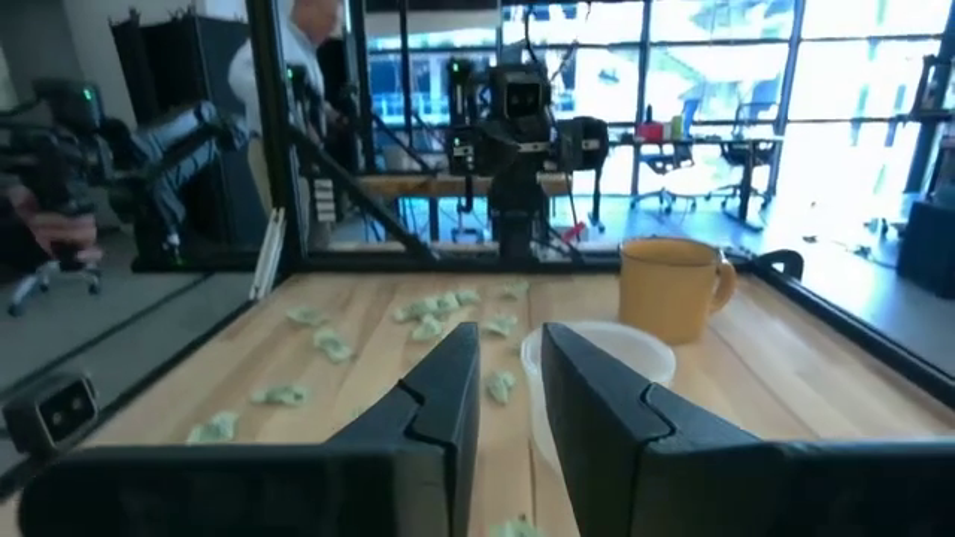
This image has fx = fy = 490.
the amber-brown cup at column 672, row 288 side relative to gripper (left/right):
right
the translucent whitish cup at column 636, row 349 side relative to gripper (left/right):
right
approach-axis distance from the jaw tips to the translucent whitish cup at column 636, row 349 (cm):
22.7
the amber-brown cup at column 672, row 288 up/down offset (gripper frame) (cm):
14.7 down
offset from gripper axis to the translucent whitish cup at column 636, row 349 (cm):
11.2 right and 13.4 down
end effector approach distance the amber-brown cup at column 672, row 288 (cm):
37.3
